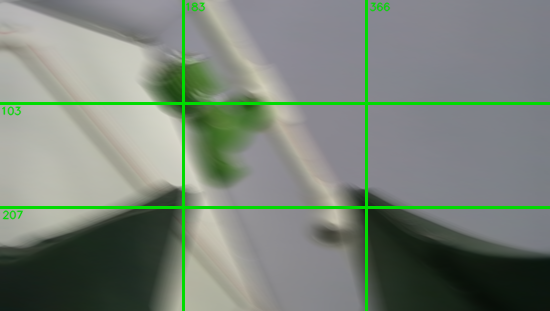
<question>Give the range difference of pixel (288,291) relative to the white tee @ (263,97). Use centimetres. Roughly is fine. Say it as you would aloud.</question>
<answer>fifty-one centimetres</answer>
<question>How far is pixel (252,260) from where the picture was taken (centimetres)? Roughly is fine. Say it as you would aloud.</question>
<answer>seventy-seven centimetres</answer>
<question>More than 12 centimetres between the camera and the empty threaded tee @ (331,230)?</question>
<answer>yes</answer>
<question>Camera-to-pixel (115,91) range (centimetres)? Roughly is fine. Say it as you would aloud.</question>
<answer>sixty-two centimetres</answer>
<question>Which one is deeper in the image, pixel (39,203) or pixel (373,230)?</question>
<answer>pixel (39,203)</answer>
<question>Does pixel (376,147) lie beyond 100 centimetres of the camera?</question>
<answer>no</answer>
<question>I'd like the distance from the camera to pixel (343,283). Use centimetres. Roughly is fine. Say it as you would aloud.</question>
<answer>sixty-nine centimetres</answer>
